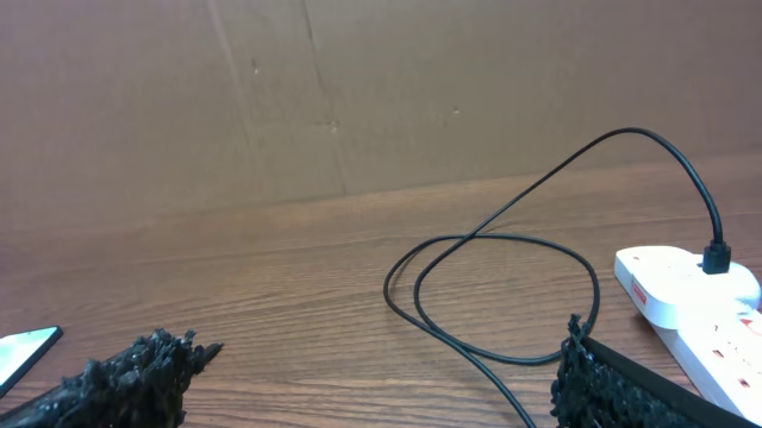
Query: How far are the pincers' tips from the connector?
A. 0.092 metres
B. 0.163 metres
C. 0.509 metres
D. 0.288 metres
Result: D
